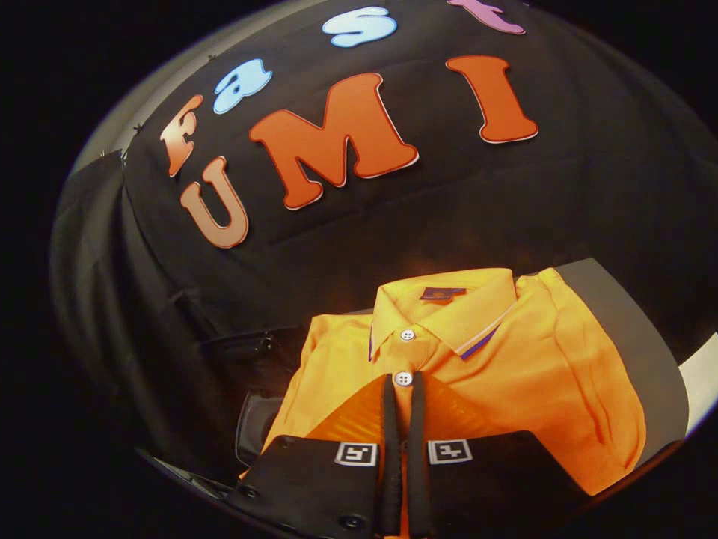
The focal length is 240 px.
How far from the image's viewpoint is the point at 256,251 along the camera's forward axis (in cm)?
74.7

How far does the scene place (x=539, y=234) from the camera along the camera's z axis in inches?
20.61

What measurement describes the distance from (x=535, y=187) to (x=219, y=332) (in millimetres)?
1290

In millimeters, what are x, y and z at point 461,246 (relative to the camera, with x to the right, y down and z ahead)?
(271, -72, 604)

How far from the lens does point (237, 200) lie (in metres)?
0.644

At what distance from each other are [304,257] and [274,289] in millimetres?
208

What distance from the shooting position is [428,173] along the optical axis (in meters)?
0.516

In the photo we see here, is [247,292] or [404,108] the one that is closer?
[404,108]

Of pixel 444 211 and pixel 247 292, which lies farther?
pixel 247 292

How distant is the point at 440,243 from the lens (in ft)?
2.009

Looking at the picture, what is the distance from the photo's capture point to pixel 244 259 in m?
0.779

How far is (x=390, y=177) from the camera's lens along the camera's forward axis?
541mm

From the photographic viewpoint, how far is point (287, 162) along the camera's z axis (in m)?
0.554

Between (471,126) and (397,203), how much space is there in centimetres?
29.6

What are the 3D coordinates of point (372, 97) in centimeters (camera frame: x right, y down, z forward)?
(0.3, -46.0, 42.2)

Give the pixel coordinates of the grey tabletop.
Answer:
(621,321)

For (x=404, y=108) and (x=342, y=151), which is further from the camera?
(x=342, y=151)

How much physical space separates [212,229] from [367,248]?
568 millimetres
